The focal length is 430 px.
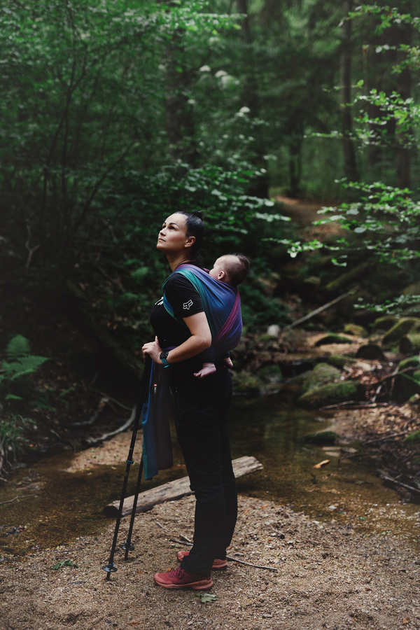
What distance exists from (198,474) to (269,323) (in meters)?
8.97

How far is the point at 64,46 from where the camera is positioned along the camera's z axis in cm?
554

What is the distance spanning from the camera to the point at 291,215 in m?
18.0

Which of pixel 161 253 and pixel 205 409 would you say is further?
pixel 161 253

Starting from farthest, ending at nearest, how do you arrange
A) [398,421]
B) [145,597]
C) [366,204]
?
[398,421] → [366,204] → [145,597]

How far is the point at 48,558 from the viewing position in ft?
9.57

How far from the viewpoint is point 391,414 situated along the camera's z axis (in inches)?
237

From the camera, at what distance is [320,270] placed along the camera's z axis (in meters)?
13.9

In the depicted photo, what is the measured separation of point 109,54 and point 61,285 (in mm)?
3376

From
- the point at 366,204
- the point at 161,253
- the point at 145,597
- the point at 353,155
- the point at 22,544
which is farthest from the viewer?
the point at 353,155

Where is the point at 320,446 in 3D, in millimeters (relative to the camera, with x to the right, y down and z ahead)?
(1362, 1620, 5336)

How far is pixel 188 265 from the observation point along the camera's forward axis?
8.37 feet

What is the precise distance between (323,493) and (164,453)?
6.86 feet

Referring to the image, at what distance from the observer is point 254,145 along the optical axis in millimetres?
12461

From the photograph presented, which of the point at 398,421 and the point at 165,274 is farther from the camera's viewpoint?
the point at 165,274

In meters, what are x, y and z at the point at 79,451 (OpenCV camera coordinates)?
(-1.50, 1.57, 4.99)

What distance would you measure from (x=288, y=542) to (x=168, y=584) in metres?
1.03

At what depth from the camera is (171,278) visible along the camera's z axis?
246 centimetres

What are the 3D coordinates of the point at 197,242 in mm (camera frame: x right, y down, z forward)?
(-75, -442, 2650)

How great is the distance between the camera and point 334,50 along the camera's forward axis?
13.7m

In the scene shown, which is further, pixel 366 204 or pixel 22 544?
pixel 366 204

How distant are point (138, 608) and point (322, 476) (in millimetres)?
2555

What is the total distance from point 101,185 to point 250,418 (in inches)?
162
